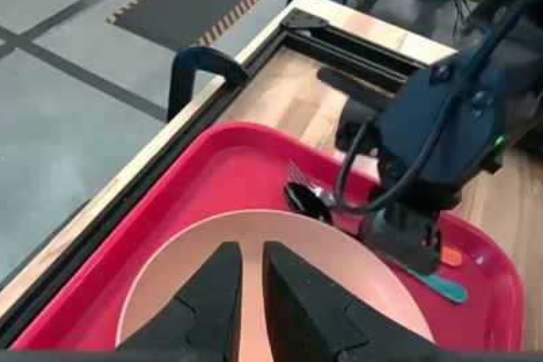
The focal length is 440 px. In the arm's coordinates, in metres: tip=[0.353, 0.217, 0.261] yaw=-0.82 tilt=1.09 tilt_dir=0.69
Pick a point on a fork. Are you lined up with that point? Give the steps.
Fork: pixel (298, 176)
Where the gripper would land if lowered straight down: below the picture
Offset right in the picture: about 0.109 m
Offset up in the picture: about 0.276 m
Picture right, in the arm's axes = (cos(yaw), sin(yaw)) = (cos(-0.82), sin(-0.82)) = (0.682, -0.731)
Picture up, in the arm's axes = (-sin(yaw), cos(yaw)) = (0.731, 0.682)
Move = offset right * picture right + offset up * picture up = 0.109 * (0.682, -0.731) + 0.276 * (0.731, 0.682) = (0.276, 0.109) m
New position = tip + move = (0.353, 0.217) + (0.276, 0.109) = (0.629, 0.326) m
Distance to move = sqrt(0.276^2 + 0.109^2) = 0.297 m
Lined up (within 0.02 m)? 0.297 >= 0.02, so no
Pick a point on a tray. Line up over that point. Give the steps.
Tray: pixel (226, 175)
Where the gripper would land if lowered straight down: below the picture
Offset right in the picture: about 0.029 m
Offset up in the picture: about 0.276 m
Picture right, in the arm's axes = (cos(yaw), sin(yaw)) = (cos(-0.82), sin(-0.82)) = (0.682, -0.731)
Picture up, in the arm's axes = (-sin(yaw), cos(yaw)) = (0.731, 0.682)
Move = offset right * picture right + offset up * picture up = 0.029 * (0.682, -0.731) + 0.276 * (0.731, 0.682) = (0.222, 0.167) m
New position = tip + move = (0.353, 0.217) + (0.222, 0.167) = (0.575, 0.384) m
Distance to move = sqrt(0.222^2 + 0.167^2) = 0.278 m
Lined up before the move (within 0.02 m)? 0.278 >= 0.02, so no
